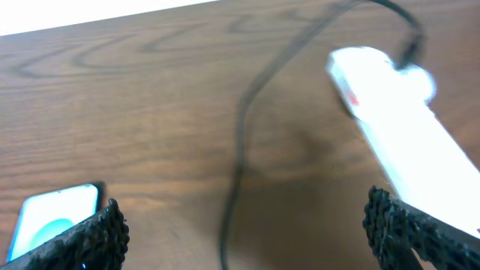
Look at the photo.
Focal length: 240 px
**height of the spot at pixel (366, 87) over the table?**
6 cm.

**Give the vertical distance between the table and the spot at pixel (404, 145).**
3 cm.

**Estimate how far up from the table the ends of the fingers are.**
13 cm.

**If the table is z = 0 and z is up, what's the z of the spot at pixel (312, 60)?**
0 cm.

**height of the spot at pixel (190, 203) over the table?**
0 cm.

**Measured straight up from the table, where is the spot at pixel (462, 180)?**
3 cm.

